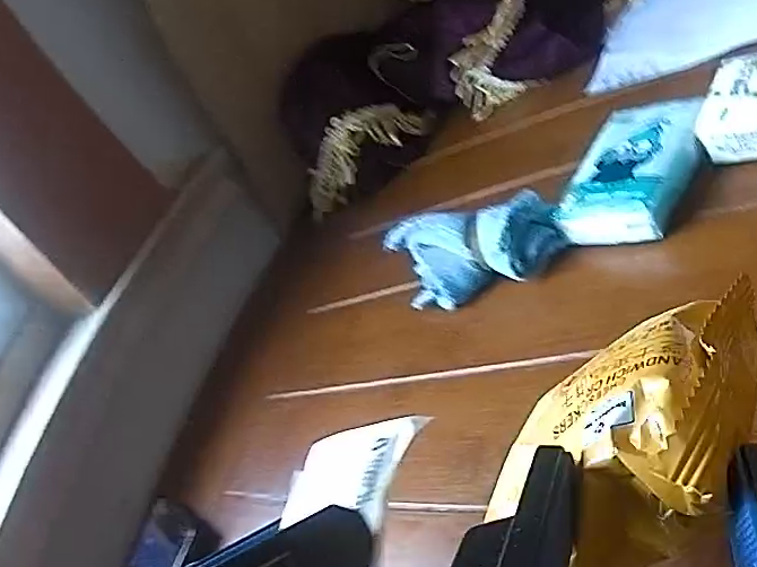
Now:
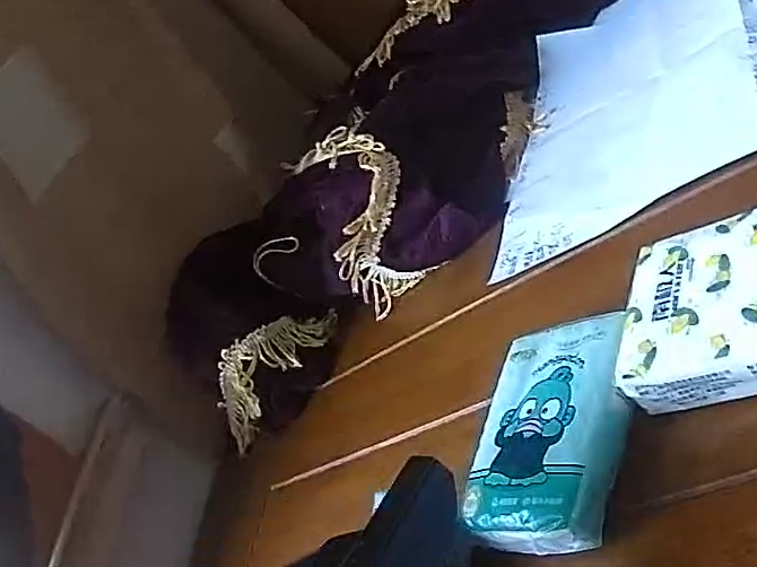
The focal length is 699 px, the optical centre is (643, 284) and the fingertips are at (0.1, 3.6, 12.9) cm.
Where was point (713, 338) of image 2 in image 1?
out of view
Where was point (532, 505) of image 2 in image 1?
[619, 197]
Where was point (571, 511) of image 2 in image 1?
[648, 201]
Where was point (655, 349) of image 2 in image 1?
[727, 112]
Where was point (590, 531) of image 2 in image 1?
[658, 223]
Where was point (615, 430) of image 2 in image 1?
[687, 163]
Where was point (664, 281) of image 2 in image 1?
[739, 76]
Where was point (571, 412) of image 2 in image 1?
[658, 148]
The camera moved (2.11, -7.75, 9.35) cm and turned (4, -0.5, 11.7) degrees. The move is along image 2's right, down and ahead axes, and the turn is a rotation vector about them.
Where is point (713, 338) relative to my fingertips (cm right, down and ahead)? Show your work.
In image 1: out of view, so can't triangulate
Depth by eye ~ 18.7 cm
Right of the camera = (x - centre x) * depth / focal length = (713 - 643) * 18.7 / 699 = 1.9 cm
Down from the camera = (y - centre y) * depth / focal length = (338 - 284) * 18.7 / 699 = 1.4 cm
From the fingertips = (right, down, depth) - fingertips = (1.9, 1.4, 18.7) - (0.1, 3.6, 12.9) = (1.8, -2.2, 5.8) cm
Would closing now pinch that exact spot? no
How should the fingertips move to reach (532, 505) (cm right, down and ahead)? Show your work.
In image 1: (619, 197)
Lens distortion: small
With the camera's turn undone = (619, 197) rotated by (-4, 0.5, -11.7) degrees = (613, 252)
Parallax in y = 252 - 505 = -253 px
Pixels from centre = 252 - 284 = -32 px
Depth = (focal length * move down - pixels from centre * move ahead) / parallax = (699 * (-7.75) - (-32) * 9.35) / (-253) = (-5417.25 - (-299.2)) / (-253) = -5118.05 / (-253) = 20.2 cm
Right of the camera ~ -3.4 cm
Down from the camera ~ 6.7 cm
From the fingertips = (right, down, depth) - fingertips = (-3.4, 6.7, 20.2) - (0.1, 3.6, 12.9) = (-3.5, 3.1, 7.3) cm
Would closing now pinch that exact spot? no
